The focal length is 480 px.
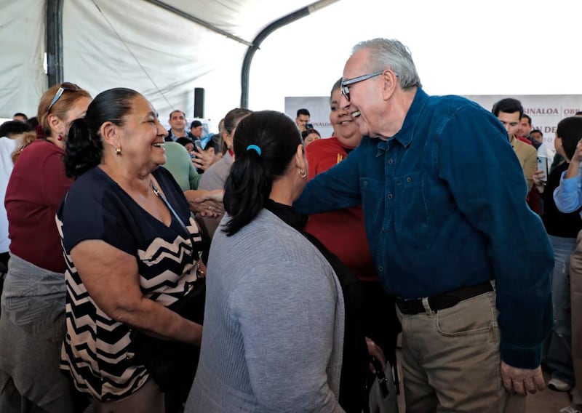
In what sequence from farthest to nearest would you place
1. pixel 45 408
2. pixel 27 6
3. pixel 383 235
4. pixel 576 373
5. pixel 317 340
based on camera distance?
pixel 27 6, pixel 576 373, pixel 45 408, pixel 383 235, pixel 317 340

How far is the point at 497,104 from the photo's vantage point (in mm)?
3615

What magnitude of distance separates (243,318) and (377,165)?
83 centimetres

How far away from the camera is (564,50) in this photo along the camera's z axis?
10.5 metres

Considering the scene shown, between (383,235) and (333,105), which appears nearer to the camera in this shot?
(383,235)

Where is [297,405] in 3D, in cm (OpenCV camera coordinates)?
(1, 46, 110)

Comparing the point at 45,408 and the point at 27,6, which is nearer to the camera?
the point at 45,408

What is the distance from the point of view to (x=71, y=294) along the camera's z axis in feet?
5.37

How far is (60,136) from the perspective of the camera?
81.1 inches

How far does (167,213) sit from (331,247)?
726mm

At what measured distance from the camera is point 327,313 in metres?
1.12

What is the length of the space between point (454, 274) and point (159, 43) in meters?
8.32

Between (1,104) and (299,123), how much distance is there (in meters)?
3.95

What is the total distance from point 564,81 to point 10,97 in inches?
424

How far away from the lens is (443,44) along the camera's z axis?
11.2 meters

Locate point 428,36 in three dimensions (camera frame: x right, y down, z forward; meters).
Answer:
(3.22, -3.97, 11.16)

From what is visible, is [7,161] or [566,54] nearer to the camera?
[7,161]

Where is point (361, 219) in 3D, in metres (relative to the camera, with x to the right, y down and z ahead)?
(0.32, 0.06, 2.13)

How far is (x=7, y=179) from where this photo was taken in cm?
322

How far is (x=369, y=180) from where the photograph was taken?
5.54 ft

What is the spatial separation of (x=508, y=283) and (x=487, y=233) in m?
0.16

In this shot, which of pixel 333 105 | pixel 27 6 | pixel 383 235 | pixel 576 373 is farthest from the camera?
pixel 27 6

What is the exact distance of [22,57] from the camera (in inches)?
220
